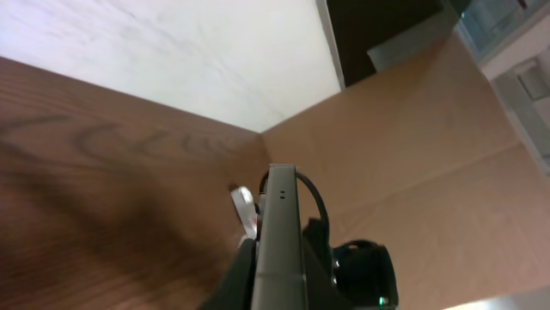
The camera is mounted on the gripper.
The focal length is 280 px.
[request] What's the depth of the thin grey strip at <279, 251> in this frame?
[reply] approximately 77 mm
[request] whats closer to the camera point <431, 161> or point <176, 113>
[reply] point <176, 113>
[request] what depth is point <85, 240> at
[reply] approximately 314 mm
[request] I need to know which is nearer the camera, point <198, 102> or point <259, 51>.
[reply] point <259, 51>
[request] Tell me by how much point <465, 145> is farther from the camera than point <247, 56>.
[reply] approximately 340 mm
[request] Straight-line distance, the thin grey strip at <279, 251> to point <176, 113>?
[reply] approximately 596 mm
